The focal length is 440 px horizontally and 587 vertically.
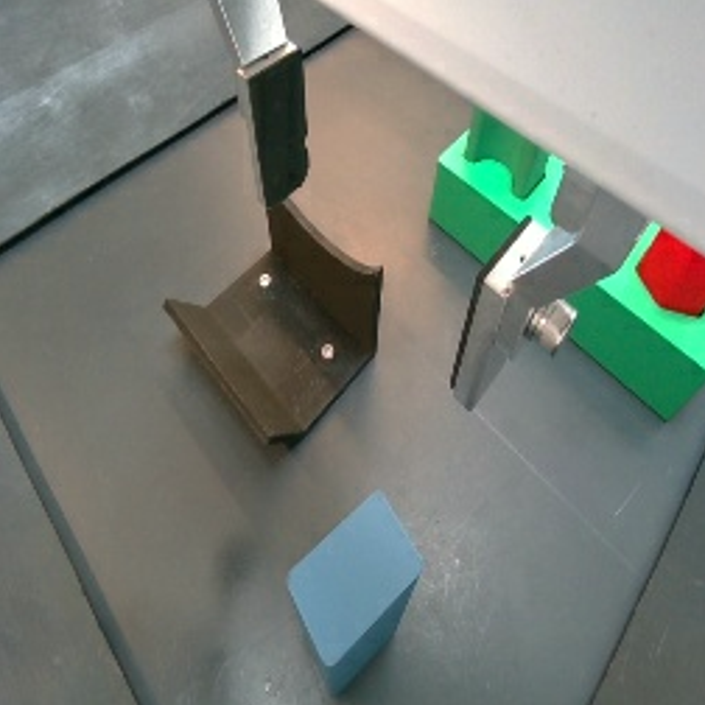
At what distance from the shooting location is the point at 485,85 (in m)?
0.08

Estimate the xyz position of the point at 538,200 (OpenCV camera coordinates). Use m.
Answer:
(0.149, -0.092, 0.351)

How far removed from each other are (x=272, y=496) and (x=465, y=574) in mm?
131

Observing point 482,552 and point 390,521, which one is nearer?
point 390,521

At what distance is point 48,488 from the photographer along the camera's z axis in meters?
0.29

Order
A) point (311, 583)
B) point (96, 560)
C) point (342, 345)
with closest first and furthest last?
point (311, 583) < point (96, 560) < point (342, 345)

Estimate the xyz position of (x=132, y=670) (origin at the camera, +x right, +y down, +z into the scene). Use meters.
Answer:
(-0.127, 0.138, 0.249)

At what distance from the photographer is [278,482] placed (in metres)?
0.30

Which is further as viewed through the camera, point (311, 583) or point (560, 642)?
point (560, 642)

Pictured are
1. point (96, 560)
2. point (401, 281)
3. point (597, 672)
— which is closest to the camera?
point (597, 672)

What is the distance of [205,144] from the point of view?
45.5 cm

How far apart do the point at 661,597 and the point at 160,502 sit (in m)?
0.31

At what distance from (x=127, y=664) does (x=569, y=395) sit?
0.33 meters

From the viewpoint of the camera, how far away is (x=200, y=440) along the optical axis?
0.31m

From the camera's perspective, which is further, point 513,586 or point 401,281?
point 401,281

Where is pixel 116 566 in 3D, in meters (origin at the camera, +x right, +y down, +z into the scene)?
(-0.150, 0.102, 0.273)

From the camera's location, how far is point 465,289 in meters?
0.37

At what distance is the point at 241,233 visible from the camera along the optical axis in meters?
0.40

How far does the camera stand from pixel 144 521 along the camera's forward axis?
285 mm

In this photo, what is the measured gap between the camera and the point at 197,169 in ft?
1.44

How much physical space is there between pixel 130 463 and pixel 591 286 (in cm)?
34.4

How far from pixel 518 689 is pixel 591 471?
0.12 m

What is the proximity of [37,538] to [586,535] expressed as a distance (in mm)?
346
